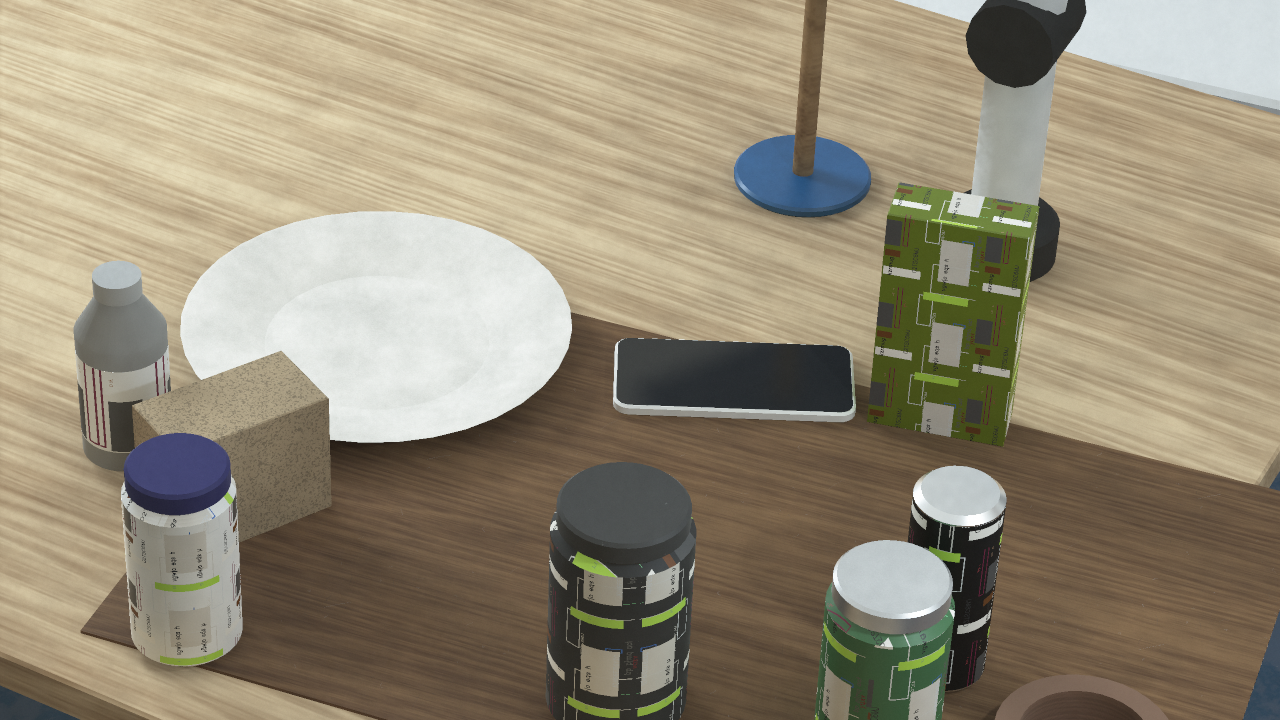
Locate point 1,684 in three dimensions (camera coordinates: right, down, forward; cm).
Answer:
(-37.7, 19.1, 196.6)

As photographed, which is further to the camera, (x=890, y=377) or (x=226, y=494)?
(x=890, y=377)

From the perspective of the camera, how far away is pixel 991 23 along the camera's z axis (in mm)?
2173

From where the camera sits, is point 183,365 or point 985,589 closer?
point 985,589

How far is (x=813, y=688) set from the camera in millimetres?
1949

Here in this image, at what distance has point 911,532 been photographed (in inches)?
74.78

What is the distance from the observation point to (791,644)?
1.98m

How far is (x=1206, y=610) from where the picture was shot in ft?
6.62

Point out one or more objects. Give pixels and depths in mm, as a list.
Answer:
- plate (386, 320): 2217 mm
- can (969, 552): 1882 mm

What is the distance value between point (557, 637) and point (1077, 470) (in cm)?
41.8

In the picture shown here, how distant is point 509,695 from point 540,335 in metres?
0.33

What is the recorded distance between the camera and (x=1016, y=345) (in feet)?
6.86

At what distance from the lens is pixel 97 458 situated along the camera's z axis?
2090 mm

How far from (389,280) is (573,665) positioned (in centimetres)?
46.2

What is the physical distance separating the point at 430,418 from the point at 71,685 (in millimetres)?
311

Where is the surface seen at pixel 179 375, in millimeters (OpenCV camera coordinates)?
(-300, 10, 2171)

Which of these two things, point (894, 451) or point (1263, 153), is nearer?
point (894, 451)

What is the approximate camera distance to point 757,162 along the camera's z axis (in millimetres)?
2382
